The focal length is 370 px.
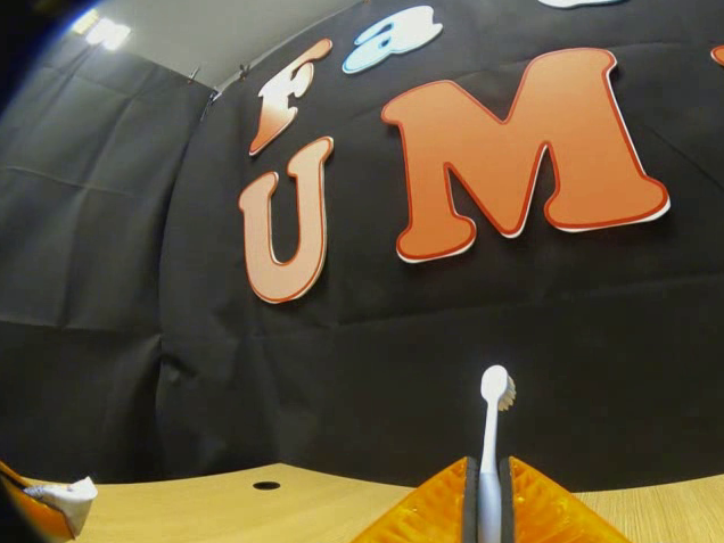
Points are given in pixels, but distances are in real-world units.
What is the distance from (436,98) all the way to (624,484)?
689 millimetres

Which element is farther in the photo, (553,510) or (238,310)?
(238,310)

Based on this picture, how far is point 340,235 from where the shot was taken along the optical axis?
23.87 inches

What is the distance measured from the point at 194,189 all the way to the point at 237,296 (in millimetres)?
434

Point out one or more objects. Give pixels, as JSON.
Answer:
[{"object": "toothbrush", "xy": [491, 424]}]

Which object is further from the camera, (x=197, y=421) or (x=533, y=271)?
(x=197, y=421)

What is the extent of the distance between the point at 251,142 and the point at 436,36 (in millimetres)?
520

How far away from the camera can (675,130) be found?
0.292m

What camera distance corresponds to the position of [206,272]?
0.853 m

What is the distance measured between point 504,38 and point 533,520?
2.142 feet

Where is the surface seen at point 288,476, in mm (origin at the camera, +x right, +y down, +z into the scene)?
(-181, 437, 614)

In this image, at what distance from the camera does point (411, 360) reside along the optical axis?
51.3 centimetres

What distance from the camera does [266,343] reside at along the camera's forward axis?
0.738m

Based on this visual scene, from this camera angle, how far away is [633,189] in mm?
327

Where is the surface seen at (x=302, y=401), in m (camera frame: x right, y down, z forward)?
(-0.129, 0.273, 0.667)

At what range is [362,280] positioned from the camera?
1.884ft

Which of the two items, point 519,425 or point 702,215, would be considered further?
point 519,425

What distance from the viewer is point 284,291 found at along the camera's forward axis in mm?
696
